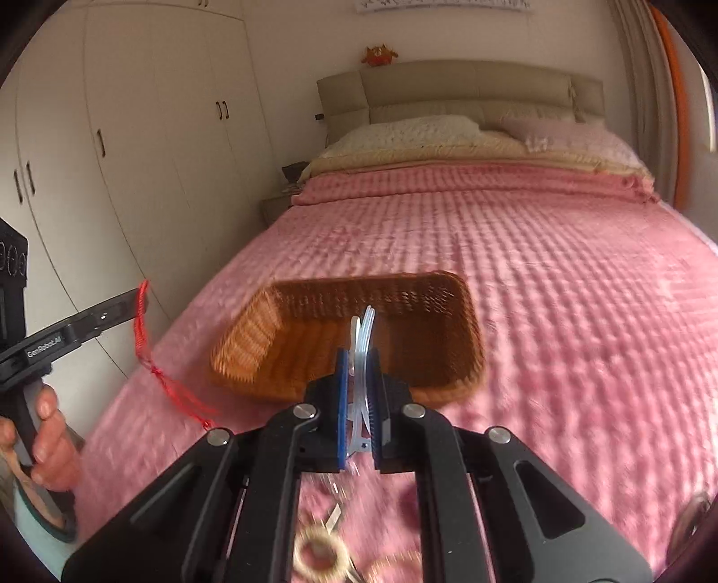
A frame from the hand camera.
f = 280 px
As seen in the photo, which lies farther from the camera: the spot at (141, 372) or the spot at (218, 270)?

spot at (218, 270)

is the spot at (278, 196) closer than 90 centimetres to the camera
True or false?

false

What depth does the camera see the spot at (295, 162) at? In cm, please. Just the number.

186

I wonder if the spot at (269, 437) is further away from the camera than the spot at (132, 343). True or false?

false

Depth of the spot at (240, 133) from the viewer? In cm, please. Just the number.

148

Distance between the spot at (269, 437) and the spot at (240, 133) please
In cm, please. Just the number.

192

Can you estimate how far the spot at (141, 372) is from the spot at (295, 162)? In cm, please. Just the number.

186

